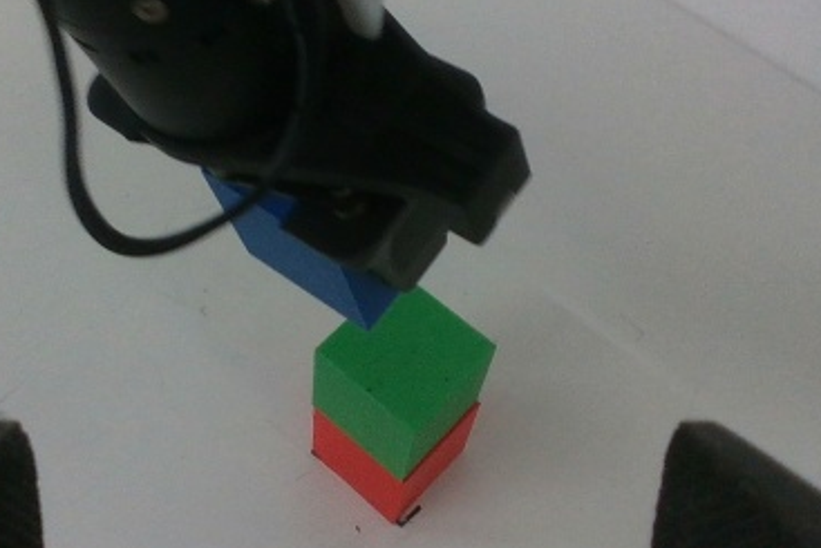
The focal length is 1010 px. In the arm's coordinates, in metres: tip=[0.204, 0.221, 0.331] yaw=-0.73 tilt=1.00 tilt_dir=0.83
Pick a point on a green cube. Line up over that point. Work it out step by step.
Green cube: at (399, 374)
Going straight down, the gripper lands: below the picture
Gap right in the picture ≈ 0.037 m
Gap up in the picture ≈ 0.137 m
Picture right, in the arm's axes = (cos(yaw), sin(yaw)) = (cos(-0.73), sin(-0.73)) = (0.745, -0.667)
Picture up, in the arm's axes = (-sin(yaw), cos(yaw)) = (0.667, 0.745)
Move = gap right × picture right + gap up × picture up = 0.037 × (0.745, -0.667) + 0.137 × (0.667, 0.745) = (0.119, 0.077) m
New position = tip + move = (0.204, 0.221) + (0.119, 0.077) = (0.323, 0.298) m
Distance to move = √(0.119² + 0.077²) = 0.142 m
Lined up already (within 0.02 m)? 0.142 ≥ 0.02, so no
